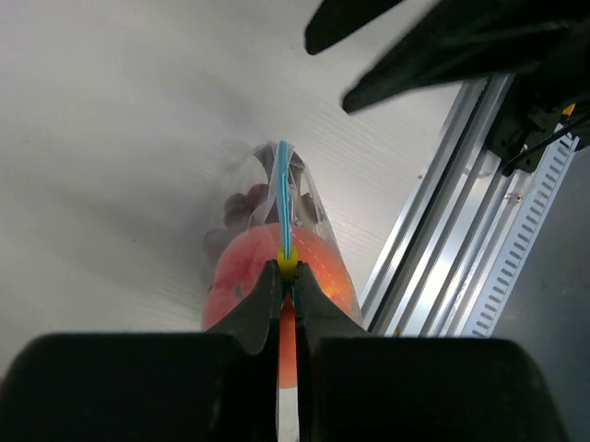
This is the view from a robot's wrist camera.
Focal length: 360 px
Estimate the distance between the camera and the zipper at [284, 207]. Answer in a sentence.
The zipper at [284, 207] has a depth from the camera of 14.0 cm.

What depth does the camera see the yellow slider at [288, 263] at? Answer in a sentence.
The range from the camera to the yellow slider at [288, 263] is 13.8 cm.

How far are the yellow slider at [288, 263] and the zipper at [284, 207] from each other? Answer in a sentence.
Taking depth into account, the yellow slider at [288, 263] and the zipper at [284, 207] are 2.2 cm apart.

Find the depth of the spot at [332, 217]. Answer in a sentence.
The camera is separated from the spot at [332, 217] by 34.5 cm.

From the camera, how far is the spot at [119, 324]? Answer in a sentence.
Along the camera's viewing axis, the spot at [119, 324] is 29.9 cm out.

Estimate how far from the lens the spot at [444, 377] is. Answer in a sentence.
The distance from the camera to the spot at [444, 377] is 3.1 cm.

